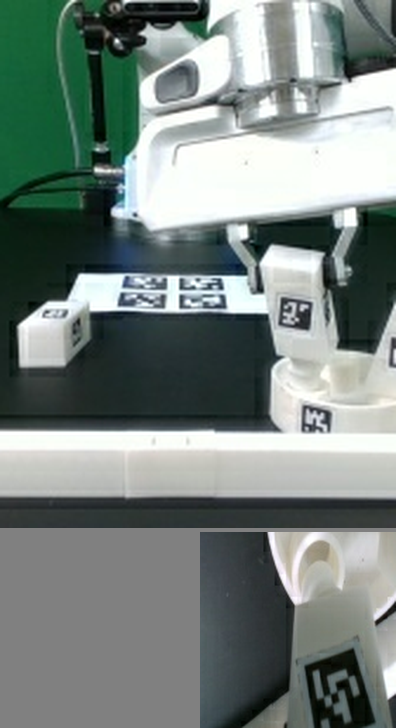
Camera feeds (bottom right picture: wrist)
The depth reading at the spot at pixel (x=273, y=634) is 17.7 cm.
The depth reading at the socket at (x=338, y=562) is 13.3 cm.
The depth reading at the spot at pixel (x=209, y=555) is 15.2 cm.
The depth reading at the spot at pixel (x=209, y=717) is 19.5 cm.
